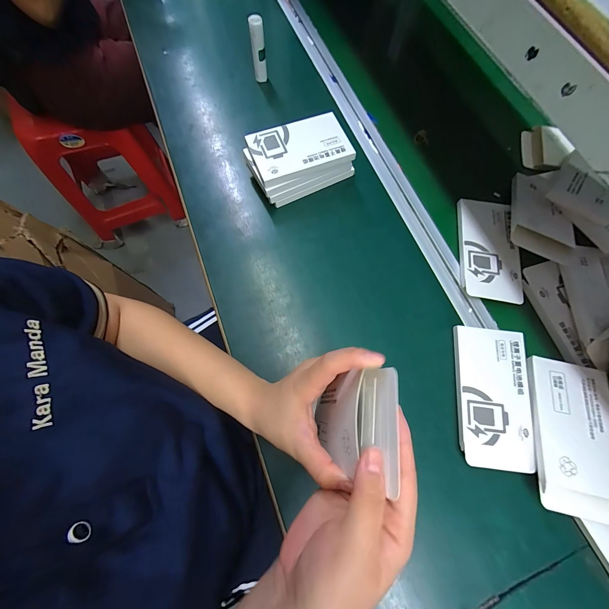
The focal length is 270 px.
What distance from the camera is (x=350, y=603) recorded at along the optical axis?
0.148 metres

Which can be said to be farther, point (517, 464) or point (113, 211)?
point (113, 211)

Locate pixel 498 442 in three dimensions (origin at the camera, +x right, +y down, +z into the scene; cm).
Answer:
(21.8, 15.5, 30.4)

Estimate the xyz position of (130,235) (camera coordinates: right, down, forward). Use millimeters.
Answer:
(-734, -292, 1139)

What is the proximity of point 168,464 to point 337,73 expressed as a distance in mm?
657

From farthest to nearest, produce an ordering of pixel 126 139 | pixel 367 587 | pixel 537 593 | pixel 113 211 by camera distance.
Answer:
pixel 113 211 > pixel 126 139 > pixel 537 593 > pixel 367 587

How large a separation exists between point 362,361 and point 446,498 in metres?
0.225

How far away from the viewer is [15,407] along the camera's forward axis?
16.1 centimetres

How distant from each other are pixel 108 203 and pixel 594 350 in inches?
62.20

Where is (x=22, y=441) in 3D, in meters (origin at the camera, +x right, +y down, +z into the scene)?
(-0.166, 0.080, 0.159)

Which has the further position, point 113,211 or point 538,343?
point 113,211

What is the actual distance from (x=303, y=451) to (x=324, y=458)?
17 millimetres

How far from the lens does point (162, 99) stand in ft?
1.574

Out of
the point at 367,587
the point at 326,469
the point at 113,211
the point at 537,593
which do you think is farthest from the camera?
the point at 113,211

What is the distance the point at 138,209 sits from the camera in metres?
1.061

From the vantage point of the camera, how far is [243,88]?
0.478 metres

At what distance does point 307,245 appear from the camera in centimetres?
38.8

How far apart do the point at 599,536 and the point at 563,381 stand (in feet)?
0.497

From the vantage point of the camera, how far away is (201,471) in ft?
0.815

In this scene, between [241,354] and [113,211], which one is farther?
[113,211]

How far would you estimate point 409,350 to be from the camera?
1.117ft

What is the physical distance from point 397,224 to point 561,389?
0.283 m

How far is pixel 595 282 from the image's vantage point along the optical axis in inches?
14.17
